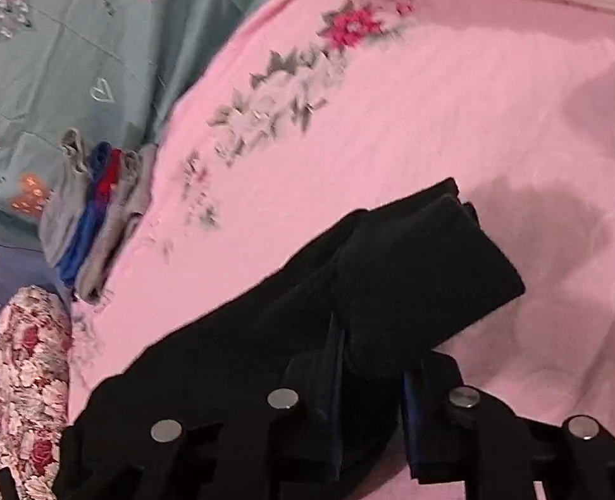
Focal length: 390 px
[request] Distance of the spot at pixel (117, 325) from the lens? Use a full sentence.
[reply] The camera's distance to the spot at pixel (117, 325) comes out to 55.7 centimetres.
[request] please estimate depth for the spot at pixel (572, 189)
Use a full sentence.
[reply] Seen from the camera, the spot at pixel (572, 189) lies at a depth of 14.0 centimetres.
[request] Compute the depth of the spot at pixel (544, 243) in camera coordinates. Use a full sentence.
[reply] The spot at pixel (544, 243) is at a depth of 14.3 centimetres.
[request] ok so the spot at pixel (493, 326) and the spot at pixel (116, 271), which one is further away from the camera in this shot
Use a full sentence.
[reply] Looking at the spot at pixel (493, 326) and the spot at pixel (116, 271), the one further back is the spot at pixel (116, 271).
[request] distance between the spot at pixel (116, 271) and the spot at pixel (529, 217)? Use a full sentence.
[reply] The distance from the spot at pixel (116, 271) to the spot at pixel (529, 217) is 61.9 centimetres.
[request] From this vantage point, how far off is the spot at pixel (529, 217)? Use a full sentence.
[reply] Measured from the camera, the spot at pixel (529, 217) is 15.3 centimetres away.
